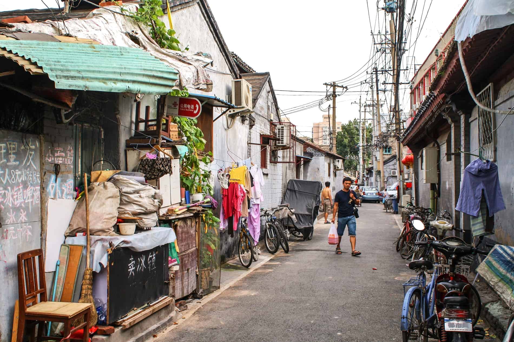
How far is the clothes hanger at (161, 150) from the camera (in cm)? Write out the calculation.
Opposite edges: (154, 145), (174, 158)
True size ~ 36.1 cm
Size in pixels = sqrt((174 - 154)**2 + (158 - 145)**2) = 24 px
Focal length ~ 420 px
Distance = focal length * true size / size in pixels = 420 * 36.1 / 24 = 631.8 cm
